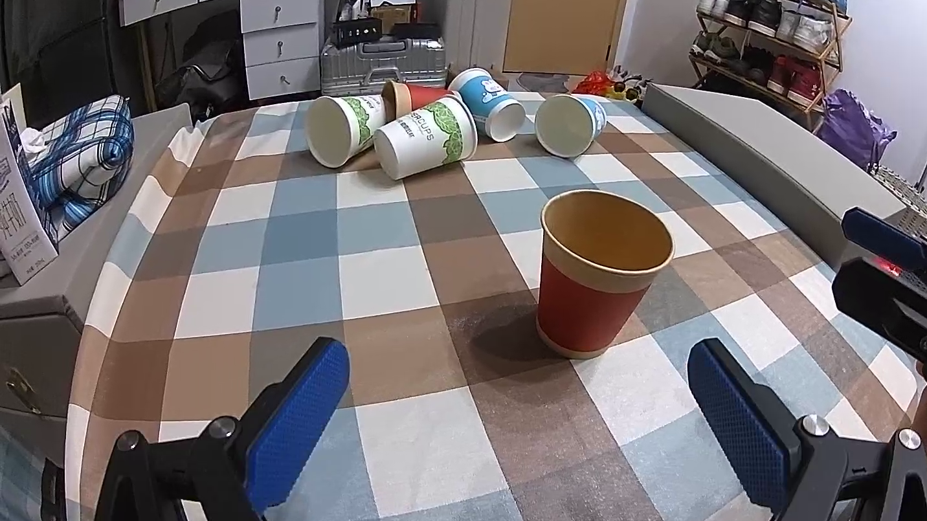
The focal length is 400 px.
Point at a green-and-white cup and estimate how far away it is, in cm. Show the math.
Pixel: (433, 136)
Edge pixels: (379, 162), (473, 119)
Size in pixels = sqrt((473 - 379)^2 + (162 - 119)^2) = 103 px
True size ≈ 9.7 cm
Distance = focal length * true size / size in pixels = 400 * 9.7 / 103 = 37.7 cm
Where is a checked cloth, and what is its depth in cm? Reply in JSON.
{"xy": [483, 477], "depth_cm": 16.6}
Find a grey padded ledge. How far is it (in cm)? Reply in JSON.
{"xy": [768, 153], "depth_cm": 45.2}
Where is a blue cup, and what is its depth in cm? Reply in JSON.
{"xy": [498, 115], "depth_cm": 43.4}
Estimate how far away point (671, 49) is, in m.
2.012
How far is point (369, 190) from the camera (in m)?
0.346
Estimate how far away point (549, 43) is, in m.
2.198
